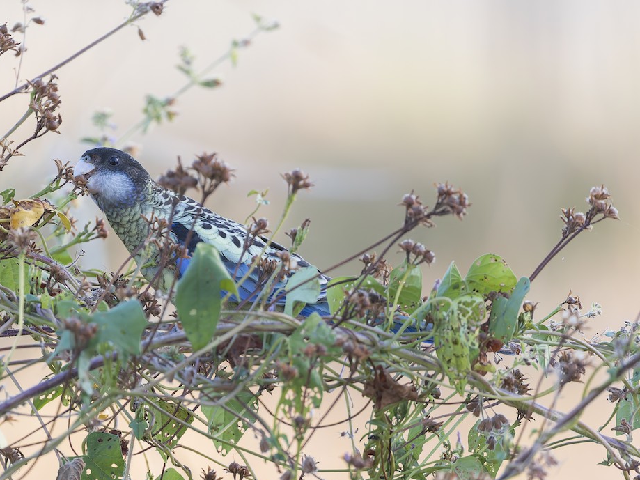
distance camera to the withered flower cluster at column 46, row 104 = 68 centimetres
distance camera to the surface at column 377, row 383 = 59 centimetres
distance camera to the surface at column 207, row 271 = 53 centimetres
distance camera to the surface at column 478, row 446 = 64 centimetres
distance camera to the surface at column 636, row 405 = 65 centimetres
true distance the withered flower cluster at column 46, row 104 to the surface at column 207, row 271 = 21 centimetres
